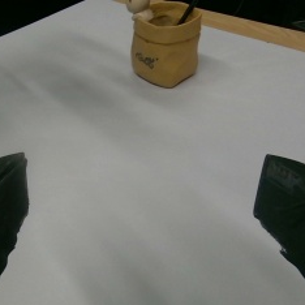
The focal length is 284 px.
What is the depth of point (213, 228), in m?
0.217
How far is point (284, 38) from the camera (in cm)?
43.3
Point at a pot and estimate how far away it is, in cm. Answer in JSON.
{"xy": [166, 42], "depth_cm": 30.8}
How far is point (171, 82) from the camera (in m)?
0.342
